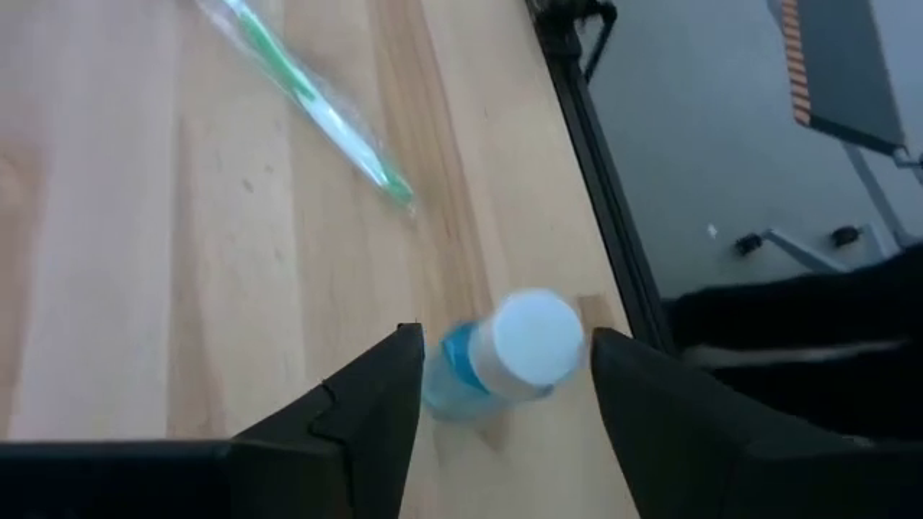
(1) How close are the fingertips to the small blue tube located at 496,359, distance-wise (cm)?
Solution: around 0.7 centimeters
